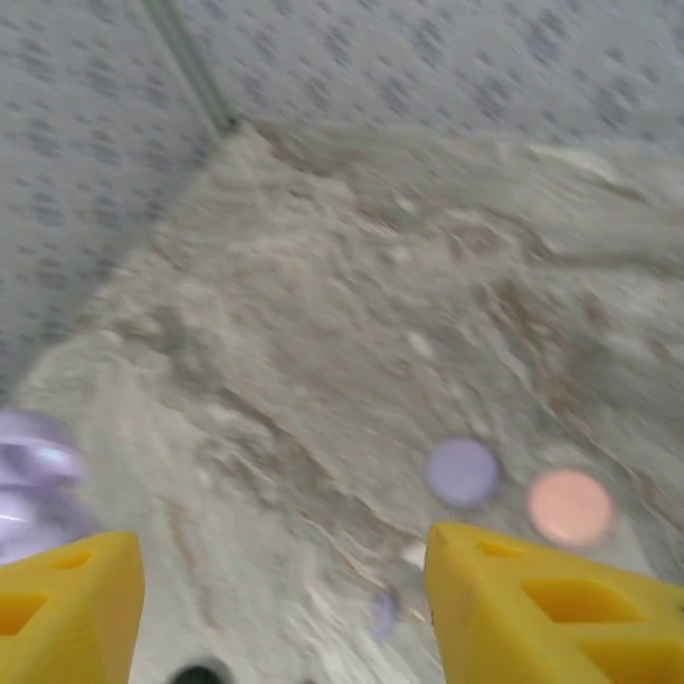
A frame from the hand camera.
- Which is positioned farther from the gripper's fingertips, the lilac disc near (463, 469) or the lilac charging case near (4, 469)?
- The lilac disc.
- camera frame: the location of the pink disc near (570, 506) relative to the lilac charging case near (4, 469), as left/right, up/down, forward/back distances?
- 0.256 m to the right, 0.071 m down, 0.205 m forward.
